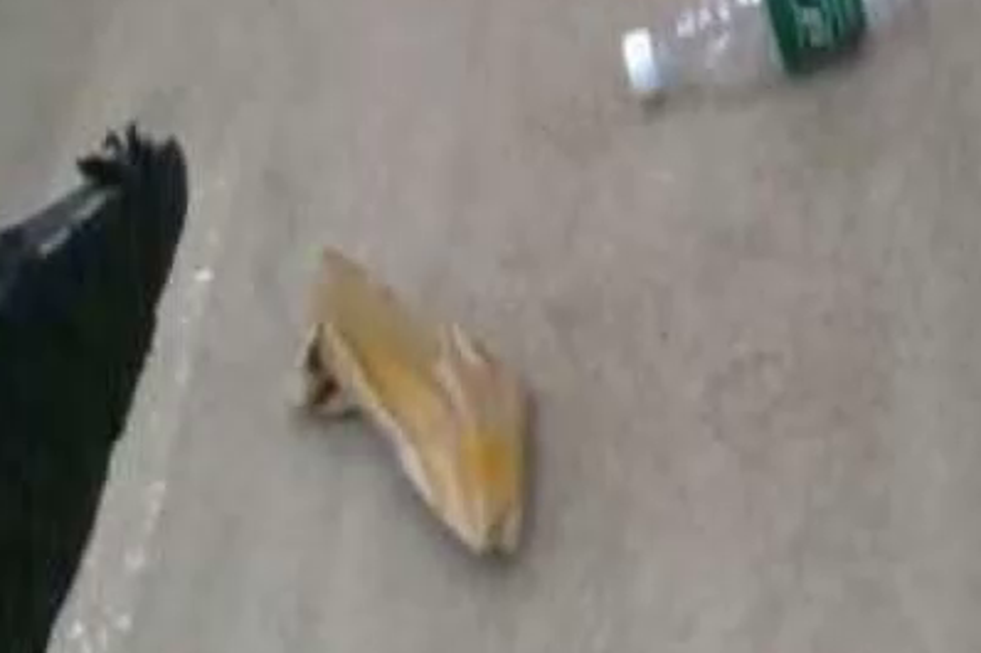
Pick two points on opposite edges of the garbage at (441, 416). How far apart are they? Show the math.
Actual size ≈ 15.5 cm
Opposite edges: (311, 305), (526, 489)
Size in pixels = sqrt((526 - 311)^2 + (489 - 305)^2) = 283 px
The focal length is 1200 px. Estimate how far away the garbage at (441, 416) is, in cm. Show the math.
Distance from the camera = focal length * actual size / size in pixels = 1200 * 15.5 / 283 = 65.7 cm
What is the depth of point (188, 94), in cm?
92.2
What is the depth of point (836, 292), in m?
0.645
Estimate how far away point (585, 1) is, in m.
0.838
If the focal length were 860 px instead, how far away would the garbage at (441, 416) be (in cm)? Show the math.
Distance from the camera = focal length * actual size / size in pixels = 860 * 15.5 / 283 = 47.1 cm
